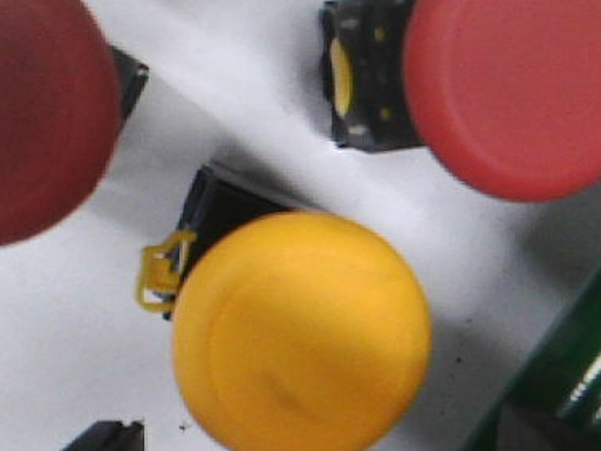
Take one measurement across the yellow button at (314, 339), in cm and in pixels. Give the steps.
Physical size ~ 3.8 cm
Edges: (173, 339), (430, 339)
Size in the image = 430 - 173 = 257 px
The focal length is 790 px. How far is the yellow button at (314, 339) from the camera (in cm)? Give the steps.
Distance = focal length * physical size / size in the image = 790 * 3.8 / 257 = 11.7 cm
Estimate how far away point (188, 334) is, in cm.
11.1
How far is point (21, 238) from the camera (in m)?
0.103
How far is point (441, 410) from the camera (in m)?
0.203
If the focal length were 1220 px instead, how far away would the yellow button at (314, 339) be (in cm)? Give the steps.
Distance = focal length * physical size / size in the image = 1220 * 3.8 / 257 = 18.0 cm
